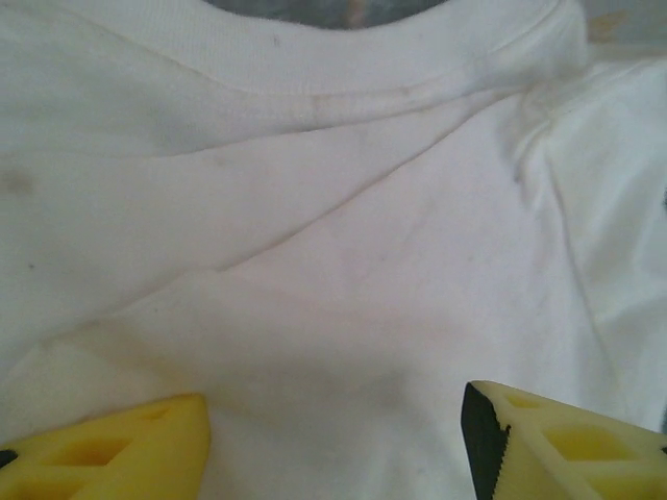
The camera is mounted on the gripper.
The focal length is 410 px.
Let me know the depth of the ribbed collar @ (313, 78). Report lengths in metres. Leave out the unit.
0.113
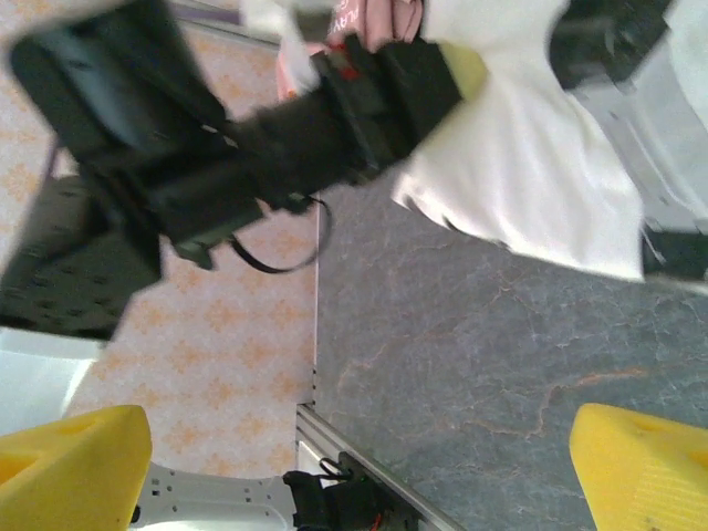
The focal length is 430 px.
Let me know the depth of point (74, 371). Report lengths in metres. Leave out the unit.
0.249
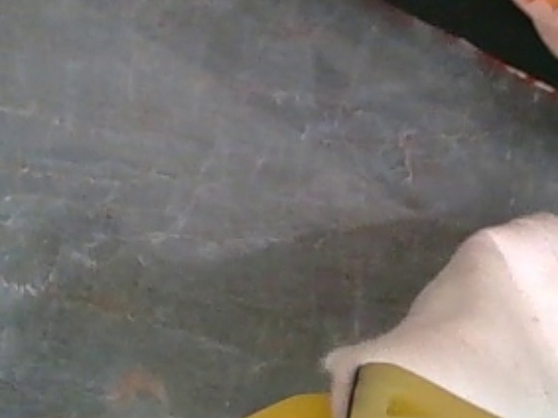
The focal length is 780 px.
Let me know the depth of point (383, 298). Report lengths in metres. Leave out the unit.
0.320
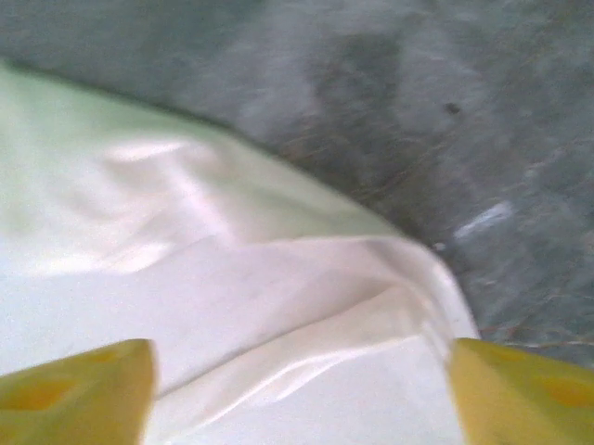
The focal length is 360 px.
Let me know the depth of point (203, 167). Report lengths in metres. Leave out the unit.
0.154
